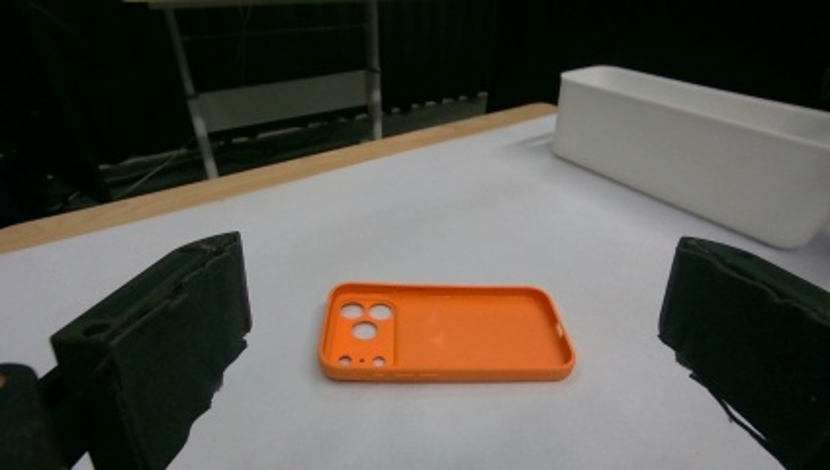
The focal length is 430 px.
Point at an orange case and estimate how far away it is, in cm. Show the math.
Position in the image: (415, 333)
Opposite edges: (322, 332), (566, 332)
Size in the image = 566 - 322 = 244 px
True size ≈ 15.4 cm
Depth = focal length * true size / size in the image = 430 * 15.4 / 244 = 27.1 cm
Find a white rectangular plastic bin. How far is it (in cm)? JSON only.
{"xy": [719, 151], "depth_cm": 37.0}
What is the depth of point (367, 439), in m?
0.216
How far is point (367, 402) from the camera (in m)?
0.234
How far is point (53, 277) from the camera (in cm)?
31.4
